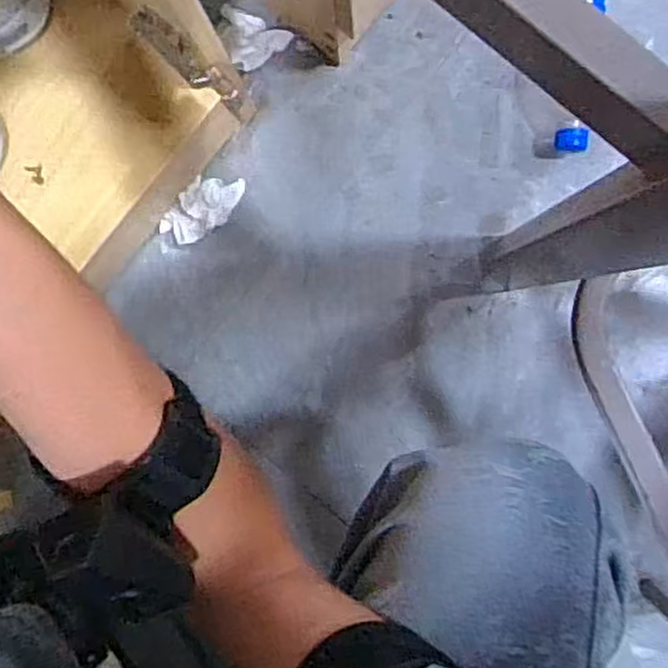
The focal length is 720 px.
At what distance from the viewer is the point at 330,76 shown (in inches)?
26.79

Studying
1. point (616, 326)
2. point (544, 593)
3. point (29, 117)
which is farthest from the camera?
point (616, 326)

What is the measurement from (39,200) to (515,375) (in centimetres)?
44.9

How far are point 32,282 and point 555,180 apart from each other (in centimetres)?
52.1

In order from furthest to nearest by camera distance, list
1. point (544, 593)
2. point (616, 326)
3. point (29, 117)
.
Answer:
point (616, 326), point (29, 117), point (544, 593)

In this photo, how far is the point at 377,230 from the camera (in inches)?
27.16

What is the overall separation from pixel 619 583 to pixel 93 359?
278 mm

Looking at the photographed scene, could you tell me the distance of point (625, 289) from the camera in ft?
2.183

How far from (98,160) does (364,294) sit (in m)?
0.262

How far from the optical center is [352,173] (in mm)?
689

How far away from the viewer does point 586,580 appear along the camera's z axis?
338 mm

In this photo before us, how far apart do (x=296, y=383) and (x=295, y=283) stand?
0.095 metres

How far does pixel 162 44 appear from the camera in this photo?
20.62 inches

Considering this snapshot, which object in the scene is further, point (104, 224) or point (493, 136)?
point (493, 136)

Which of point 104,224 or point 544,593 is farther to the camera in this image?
point 104,224

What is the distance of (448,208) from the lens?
0.686 meters

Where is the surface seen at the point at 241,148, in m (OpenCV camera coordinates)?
(-0.088, -0.177, 0.688)

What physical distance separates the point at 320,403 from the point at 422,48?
350 mm

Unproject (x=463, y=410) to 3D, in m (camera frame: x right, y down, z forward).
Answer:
(0.125, 0.074, 0.689)

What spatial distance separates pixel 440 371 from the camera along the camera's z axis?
691 mm

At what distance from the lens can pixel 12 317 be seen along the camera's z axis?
0.278 meters

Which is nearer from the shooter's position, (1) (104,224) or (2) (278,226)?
(1) (104,224)

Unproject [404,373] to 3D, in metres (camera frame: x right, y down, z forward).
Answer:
(0.068, 0.038, 0.691)
